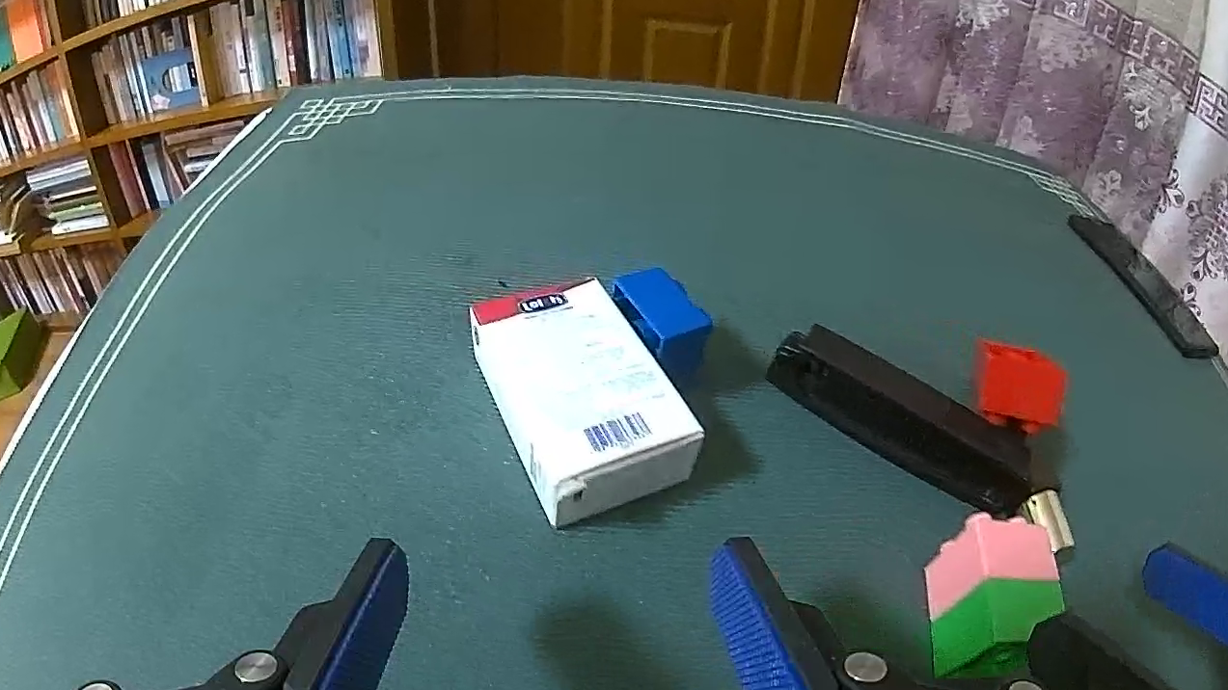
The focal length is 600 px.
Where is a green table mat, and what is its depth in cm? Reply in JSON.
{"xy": [276, 429], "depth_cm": 19.6}
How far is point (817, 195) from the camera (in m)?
0.318
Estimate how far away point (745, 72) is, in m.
1.065
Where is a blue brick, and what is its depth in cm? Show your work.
Position in the image: (662, 318)
Edge pixels: (633, 272), (701, 363)
Size in pixels = sqrt((701 - 633)^2 + (363 - 272)^2) = 114 px
Real size ≈ 3.8 cm
Distance = focal length * real size / size in pixels = 600 * 3.8 / 114 = 20.0 cm
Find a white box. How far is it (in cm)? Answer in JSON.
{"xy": [585, 400], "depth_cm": 16.9}
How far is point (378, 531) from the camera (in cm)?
17.0
